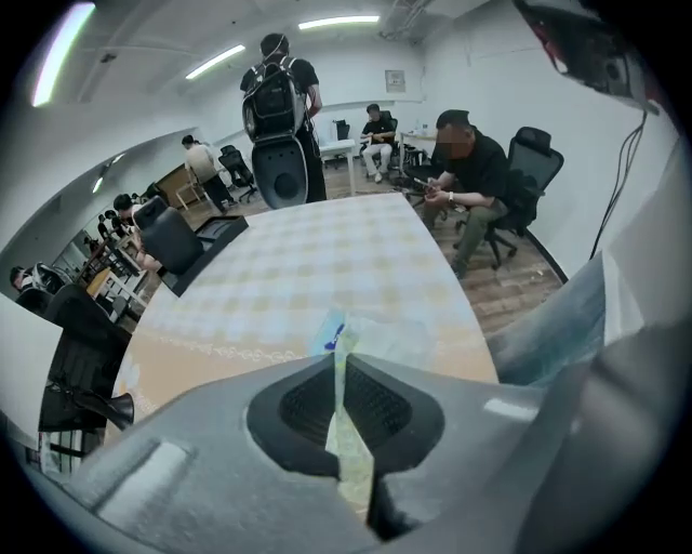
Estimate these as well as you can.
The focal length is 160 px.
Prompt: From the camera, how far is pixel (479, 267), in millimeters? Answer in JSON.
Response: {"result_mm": 1145}

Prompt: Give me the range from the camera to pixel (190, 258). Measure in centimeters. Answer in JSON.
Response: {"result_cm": 36.8}

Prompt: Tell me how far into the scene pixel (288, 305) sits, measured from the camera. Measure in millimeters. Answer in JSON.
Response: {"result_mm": 261}

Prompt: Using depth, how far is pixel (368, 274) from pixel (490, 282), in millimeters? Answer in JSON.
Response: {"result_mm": 1365}

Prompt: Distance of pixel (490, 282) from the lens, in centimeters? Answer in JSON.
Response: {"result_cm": 104.0}

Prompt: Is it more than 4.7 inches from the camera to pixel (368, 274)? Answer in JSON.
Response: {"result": true}

